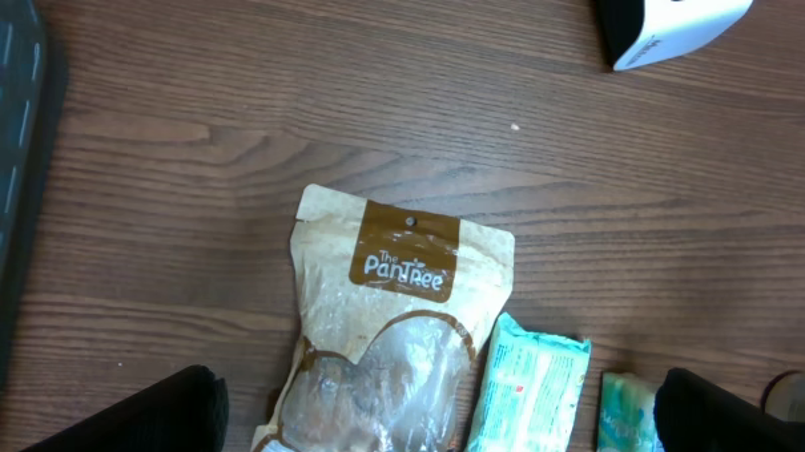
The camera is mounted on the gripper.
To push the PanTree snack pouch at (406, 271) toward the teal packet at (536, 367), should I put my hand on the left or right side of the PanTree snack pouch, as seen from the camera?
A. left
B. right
A
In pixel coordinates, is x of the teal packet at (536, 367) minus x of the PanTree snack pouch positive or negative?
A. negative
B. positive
B
